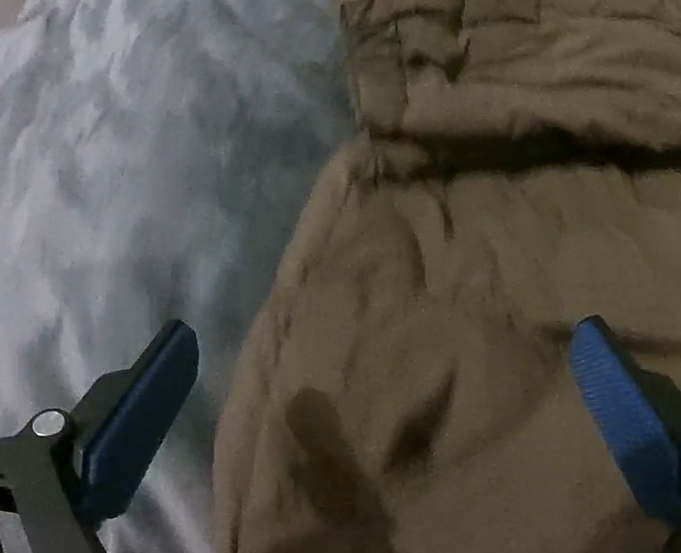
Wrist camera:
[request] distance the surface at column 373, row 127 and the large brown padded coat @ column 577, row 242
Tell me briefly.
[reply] Around 116 millimeters.
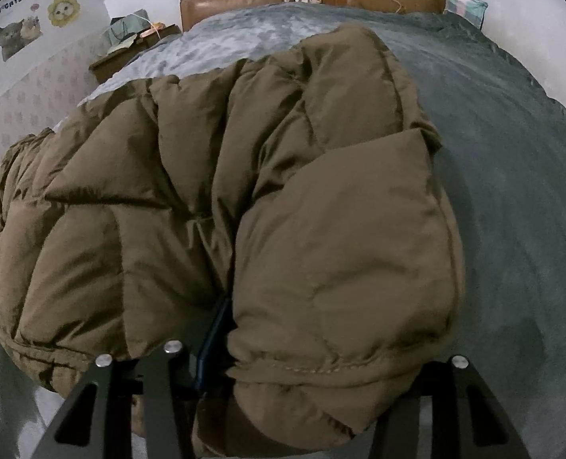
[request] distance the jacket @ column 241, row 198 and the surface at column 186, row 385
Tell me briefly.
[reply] Around 95 millimeters.
